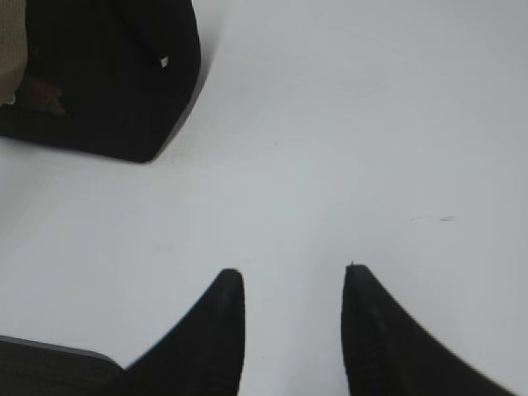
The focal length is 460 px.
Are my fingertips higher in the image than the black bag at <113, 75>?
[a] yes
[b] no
[b] no

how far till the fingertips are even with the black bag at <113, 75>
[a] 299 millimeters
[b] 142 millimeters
[a] 299 millimeters

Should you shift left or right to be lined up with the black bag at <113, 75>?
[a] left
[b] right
[a] left

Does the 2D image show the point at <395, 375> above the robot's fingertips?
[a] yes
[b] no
[b] no

